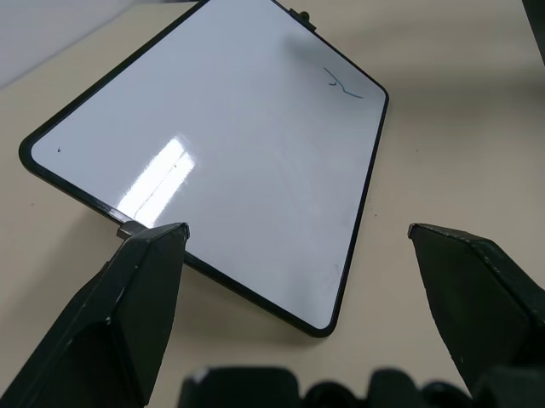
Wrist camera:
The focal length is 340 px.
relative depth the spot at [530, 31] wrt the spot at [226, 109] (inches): 6.9
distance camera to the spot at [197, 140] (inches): 8.5
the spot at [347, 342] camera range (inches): 8.0
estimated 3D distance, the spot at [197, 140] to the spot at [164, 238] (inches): 5.7
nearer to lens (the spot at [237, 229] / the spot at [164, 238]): spot at [164, 238]
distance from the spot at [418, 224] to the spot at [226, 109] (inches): 6.9
